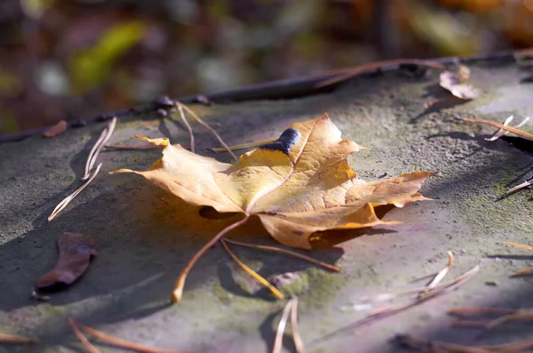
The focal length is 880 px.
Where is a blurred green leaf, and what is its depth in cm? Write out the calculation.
Pixel: (103, 55)
Edge pixels: (73, 84), (139, 21)
Apparent size = sqrt((139 - 73)^2 + (84 - 21)^2) = 91 px
True size: about 7.1 cm
Distance from the camera = focal length * true size / apparent size = 880 * 7.1 / 91 = 68.7 cm
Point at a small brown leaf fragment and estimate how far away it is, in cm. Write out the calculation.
Pixel: (69, 260)
Edge pixels: (47, 288), (89, 236)
Apparent size = sqrt((89 - 47)^2 + (288 - 236)^2) = 67 px
True size: about 2.1 cm
Distance from the camera = focal length * true size / apparent size = 880 * 2.1 / 67 = 27.6 cm
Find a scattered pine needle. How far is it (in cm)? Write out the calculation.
Pixel: (406, 303)
Edge pixels: (312, 342), (479, 269)
Apparent size = sqrt((479 - 312)^2 + (342 - 269)^2) = 182 px
True size: about 5.2 cm
Distance from the camera = focal length * true size / apparent size = 880 * 5.2 / 182 = 25.1 cm
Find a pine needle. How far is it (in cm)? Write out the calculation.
Pixel: (374, 67)
Edge pixels: (315, 85), (443, 65)
Apparent size = sqrt((443 - 315)^2 + (85 - 65)^2) = 130 px
True size: about 6.0 cm
Distance from the camera = focal length * true size / apparent size = 880 * 6.0 / 130 = 40.6 cm
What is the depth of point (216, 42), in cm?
77.0
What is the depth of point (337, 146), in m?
0.303
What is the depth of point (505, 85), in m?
0.390
